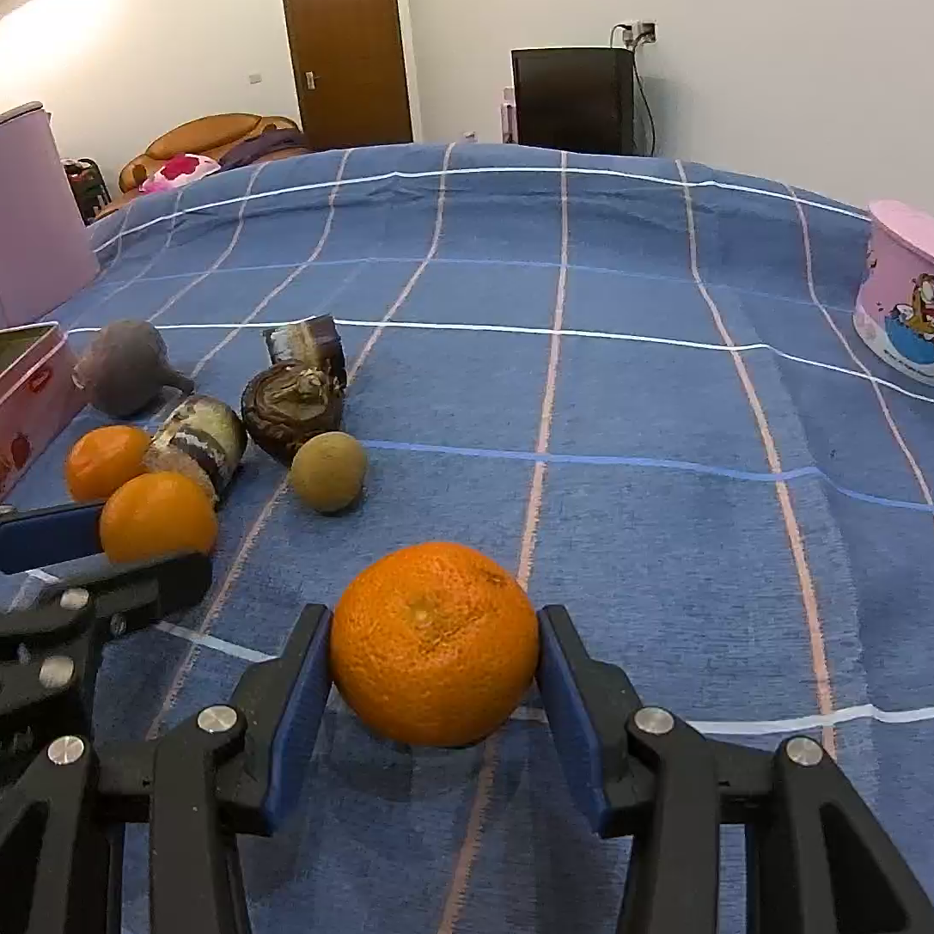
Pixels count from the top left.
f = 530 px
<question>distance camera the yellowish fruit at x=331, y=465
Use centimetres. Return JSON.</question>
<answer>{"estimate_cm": 16.6}</answer>
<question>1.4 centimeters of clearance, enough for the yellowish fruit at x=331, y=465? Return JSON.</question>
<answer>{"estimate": false}</answer>
